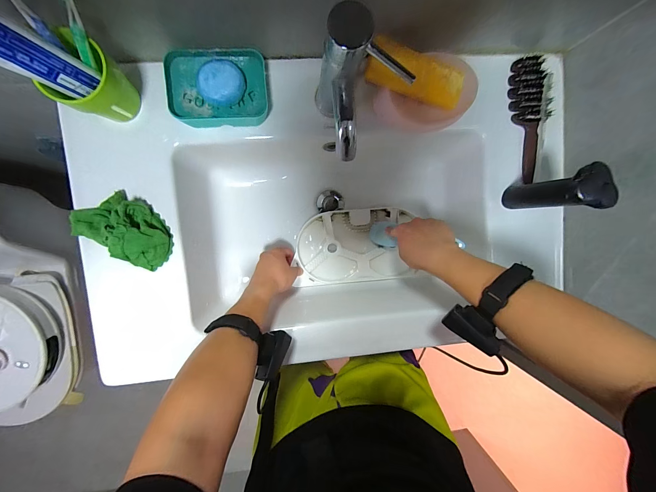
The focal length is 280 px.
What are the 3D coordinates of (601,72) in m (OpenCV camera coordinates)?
(0.407, -0.258, 0.417)

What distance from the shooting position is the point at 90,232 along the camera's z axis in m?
0.41

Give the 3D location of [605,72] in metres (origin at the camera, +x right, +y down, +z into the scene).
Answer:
(0.408, -0.255, 0.412)

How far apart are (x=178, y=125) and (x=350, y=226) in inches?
13.78

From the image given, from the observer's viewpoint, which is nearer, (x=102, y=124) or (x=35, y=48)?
(x=35, y=48)

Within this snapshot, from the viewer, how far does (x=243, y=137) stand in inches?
21.12

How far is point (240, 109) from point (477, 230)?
44.8 cm

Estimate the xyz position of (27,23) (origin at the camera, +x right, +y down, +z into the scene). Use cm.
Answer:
(-31.4, -23.2, 29.3)

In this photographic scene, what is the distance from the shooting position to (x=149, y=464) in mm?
227

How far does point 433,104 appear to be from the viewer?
0.43m

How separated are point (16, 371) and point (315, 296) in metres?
0.82

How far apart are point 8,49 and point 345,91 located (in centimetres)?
35.2

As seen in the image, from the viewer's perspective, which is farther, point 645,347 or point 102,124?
point 102,124

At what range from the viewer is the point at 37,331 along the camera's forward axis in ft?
2.37

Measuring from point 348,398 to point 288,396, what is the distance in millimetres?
150

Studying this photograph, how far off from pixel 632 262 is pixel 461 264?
0.835ft

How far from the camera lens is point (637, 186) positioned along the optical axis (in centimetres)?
38.3

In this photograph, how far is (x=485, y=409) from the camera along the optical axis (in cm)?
132.5

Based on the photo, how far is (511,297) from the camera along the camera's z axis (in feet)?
1.04

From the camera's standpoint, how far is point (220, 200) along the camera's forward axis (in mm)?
544

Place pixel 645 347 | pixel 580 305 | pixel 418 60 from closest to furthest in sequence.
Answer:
1. pixel 645 347
2. pixel 580 305
3. pixel 418 60

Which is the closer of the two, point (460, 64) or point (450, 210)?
point (460, 64)

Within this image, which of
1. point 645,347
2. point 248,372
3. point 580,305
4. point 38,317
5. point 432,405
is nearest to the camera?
point 645,347
